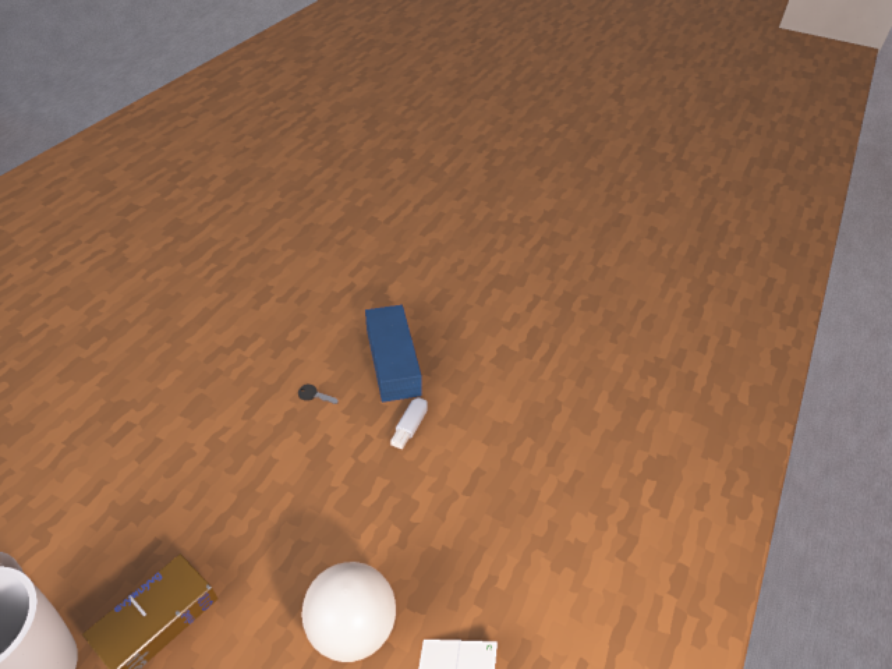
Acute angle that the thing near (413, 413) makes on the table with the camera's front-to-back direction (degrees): 22 deg
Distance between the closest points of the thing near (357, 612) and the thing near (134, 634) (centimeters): 7.5 centimeters
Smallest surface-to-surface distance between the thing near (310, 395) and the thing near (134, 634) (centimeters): 18.3 centimeters
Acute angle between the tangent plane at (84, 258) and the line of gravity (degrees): 90 deg
